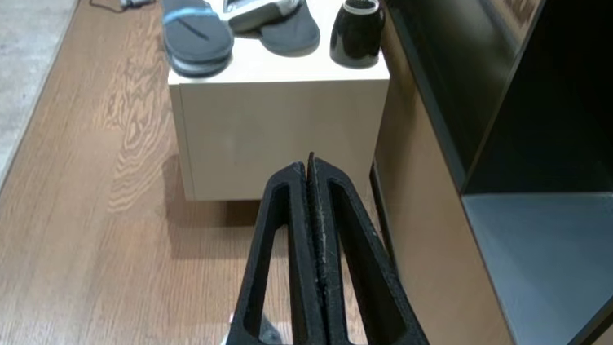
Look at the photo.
<question>Let me check the distance from the surface at (310, 22) to the surface at (9, 274). Report lengths in centimeters.</question>
<answer>79.7</answer>
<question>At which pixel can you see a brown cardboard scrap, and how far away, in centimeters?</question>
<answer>not in view</answer>
<question>Compute the depth of the floor at (84, 272) in camera coordinates. Report lengths in centimeters.</question>
<answer>105.4</answer>
